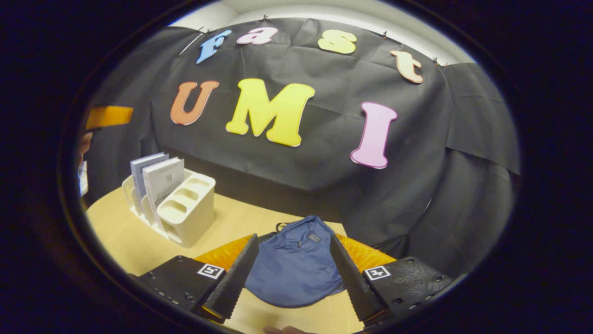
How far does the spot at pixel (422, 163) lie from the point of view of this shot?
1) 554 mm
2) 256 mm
1
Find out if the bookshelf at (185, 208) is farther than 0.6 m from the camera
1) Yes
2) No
2
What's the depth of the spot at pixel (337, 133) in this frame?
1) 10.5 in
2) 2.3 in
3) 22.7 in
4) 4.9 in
3
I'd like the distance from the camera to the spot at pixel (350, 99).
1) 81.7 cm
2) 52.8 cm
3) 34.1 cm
2
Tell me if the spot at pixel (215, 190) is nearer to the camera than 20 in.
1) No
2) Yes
1
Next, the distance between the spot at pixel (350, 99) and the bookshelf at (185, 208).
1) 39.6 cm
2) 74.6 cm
2
